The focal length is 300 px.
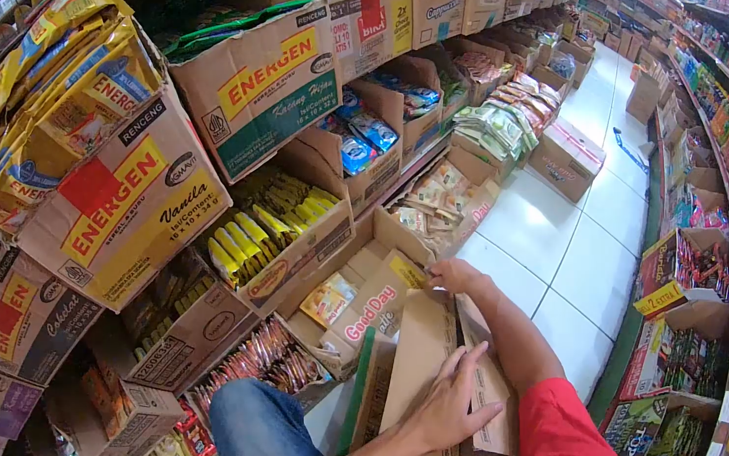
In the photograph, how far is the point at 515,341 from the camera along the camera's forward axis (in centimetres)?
37.5

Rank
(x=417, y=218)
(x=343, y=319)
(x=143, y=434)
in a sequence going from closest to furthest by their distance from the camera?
(x=143, y=434) → (x=343, y=319) → (x=417, y=218)

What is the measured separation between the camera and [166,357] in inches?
18.14

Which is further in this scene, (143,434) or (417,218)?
(417,218)

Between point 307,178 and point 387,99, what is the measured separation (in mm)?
269

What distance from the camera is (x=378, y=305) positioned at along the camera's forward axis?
773mm

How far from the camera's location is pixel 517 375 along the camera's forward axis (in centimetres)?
34.3

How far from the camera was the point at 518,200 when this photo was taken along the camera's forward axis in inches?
38.74

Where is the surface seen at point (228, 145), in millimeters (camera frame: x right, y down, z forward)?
(-163, -101, 330)

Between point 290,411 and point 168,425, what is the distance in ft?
1.006

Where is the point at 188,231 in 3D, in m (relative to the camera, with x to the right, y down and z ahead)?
(-0.211, 0.001, 0.320)

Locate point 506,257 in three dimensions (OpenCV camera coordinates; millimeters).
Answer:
(451, 88, 881)

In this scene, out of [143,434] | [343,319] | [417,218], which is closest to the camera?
[143,434]

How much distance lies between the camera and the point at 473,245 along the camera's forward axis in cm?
93.7

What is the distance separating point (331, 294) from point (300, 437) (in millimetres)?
414

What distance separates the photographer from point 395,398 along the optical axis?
39.2 cm

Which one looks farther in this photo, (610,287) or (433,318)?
(610,287)

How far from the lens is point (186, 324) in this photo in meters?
0.483

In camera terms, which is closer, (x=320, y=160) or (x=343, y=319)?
(x=320, y=160)

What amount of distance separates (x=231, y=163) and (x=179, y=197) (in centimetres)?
8.7

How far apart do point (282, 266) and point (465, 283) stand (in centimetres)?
35.4

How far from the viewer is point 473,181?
95.8 centimetres

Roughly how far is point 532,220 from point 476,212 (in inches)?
10.64
